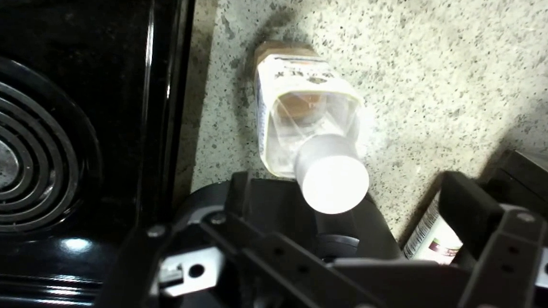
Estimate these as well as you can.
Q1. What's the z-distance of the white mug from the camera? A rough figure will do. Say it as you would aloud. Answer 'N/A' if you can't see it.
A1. N/A

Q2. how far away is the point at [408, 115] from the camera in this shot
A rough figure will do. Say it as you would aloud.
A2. Thirty-seven centimetres.

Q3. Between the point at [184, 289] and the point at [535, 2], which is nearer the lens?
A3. The point at [184, 289].

